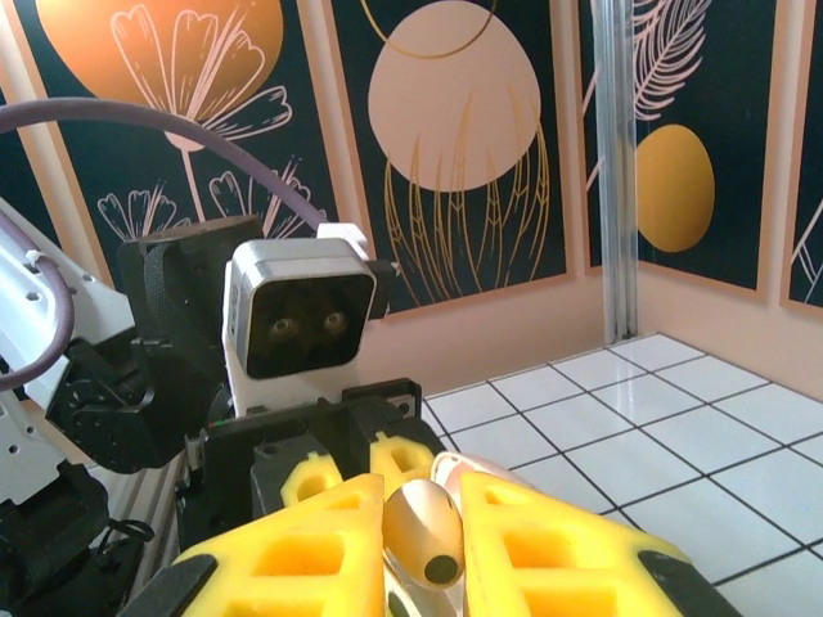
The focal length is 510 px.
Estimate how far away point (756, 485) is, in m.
0.473
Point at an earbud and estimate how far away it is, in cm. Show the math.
Pixel: (421, 517)
Opposite edges: (423, 480), (423, 586)
Size in the image = 586 - 480 = 106 px
Real size: about 1.7 cm
Distance = focal length * real size / size in the image = 510 * 1.7 / 106 = 8.2 cm
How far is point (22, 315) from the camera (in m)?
0.274
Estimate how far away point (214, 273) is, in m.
0.232
